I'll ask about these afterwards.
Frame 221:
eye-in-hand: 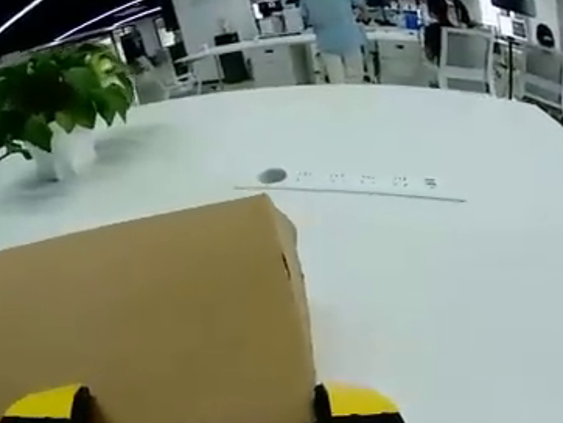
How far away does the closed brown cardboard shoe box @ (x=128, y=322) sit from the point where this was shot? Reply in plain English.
About 12.4 centimeters.

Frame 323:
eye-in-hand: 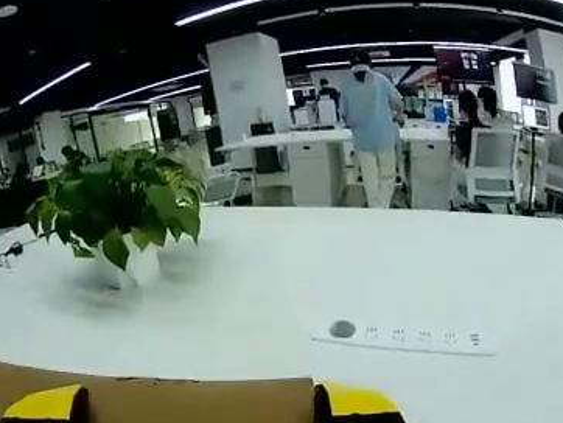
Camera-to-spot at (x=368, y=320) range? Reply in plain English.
Roughly 47.8 centimeters from the viewpoint.

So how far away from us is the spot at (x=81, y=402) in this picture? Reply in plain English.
Depth: 8.4 centimeters.

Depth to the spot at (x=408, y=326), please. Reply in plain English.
Close to 45.5 centimeters.

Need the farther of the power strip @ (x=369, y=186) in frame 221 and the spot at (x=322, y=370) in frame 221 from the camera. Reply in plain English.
The power strip @ (x=369, y=186) in frame 221.

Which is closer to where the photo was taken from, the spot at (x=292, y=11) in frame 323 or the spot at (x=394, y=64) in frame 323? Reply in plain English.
The spot at (x=292, y=11) in frame 323 is the nearer one.

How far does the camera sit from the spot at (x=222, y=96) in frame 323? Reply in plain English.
Somewhere near 553.4 centimeters.

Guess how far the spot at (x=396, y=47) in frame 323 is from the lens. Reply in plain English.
About 545.2 centimeters from the camera.

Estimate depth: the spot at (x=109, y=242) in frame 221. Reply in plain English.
Its depth is about 17.2 centimeters.

